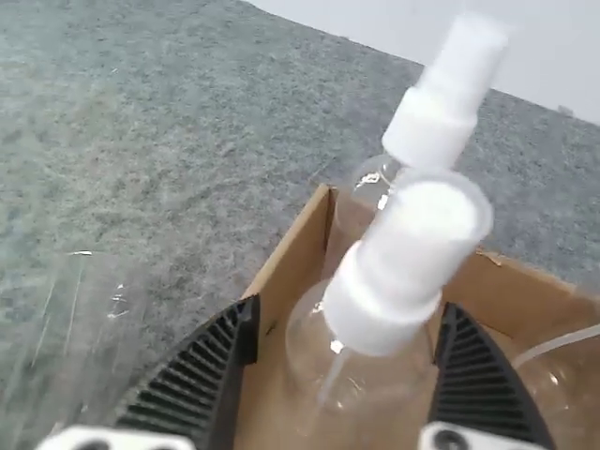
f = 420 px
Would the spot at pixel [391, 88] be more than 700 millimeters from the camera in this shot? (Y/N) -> N
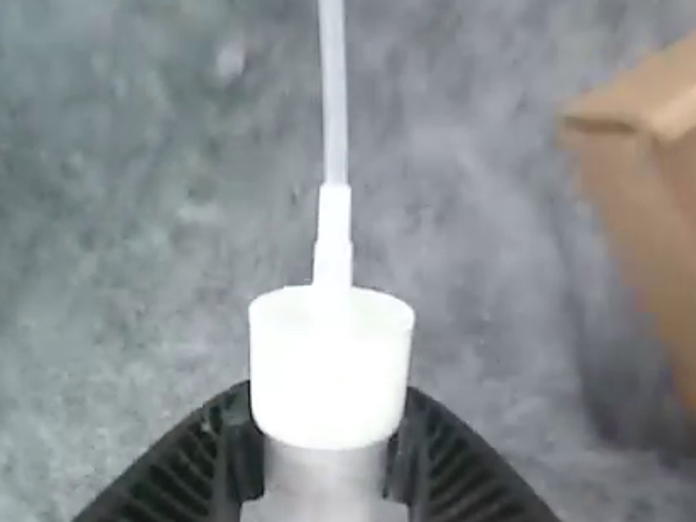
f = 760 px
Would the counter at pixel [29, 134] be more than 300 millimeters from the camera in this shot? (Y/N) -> N
